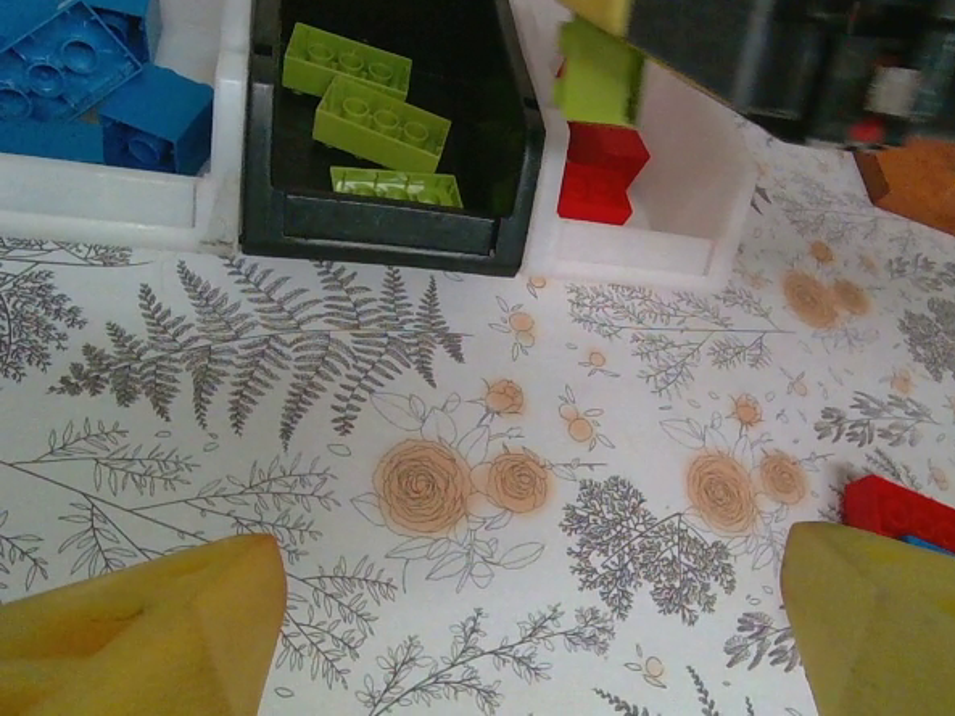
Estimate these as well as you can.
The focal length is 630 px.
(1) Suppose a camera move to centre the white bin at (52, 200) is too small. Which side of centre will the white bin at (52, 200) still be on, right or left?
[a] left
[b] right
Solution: [a] left
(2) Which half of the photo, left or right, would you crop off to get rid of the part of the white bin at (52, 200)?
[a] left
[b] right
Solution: [a] left
